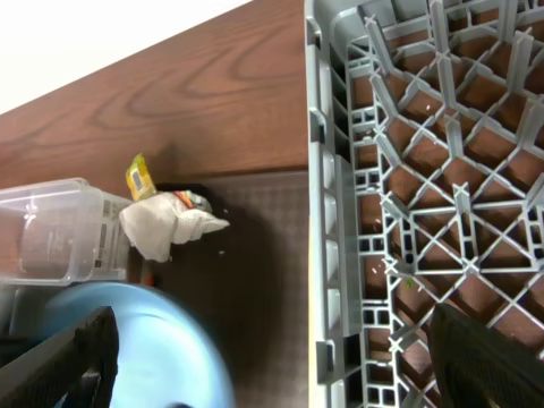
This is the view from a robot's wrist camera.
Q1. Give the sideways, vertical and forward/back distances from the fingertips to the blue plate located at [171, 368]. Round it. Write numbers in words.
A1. Ten centimetres left; twenty centimetres down; seventeen centimetres forward.

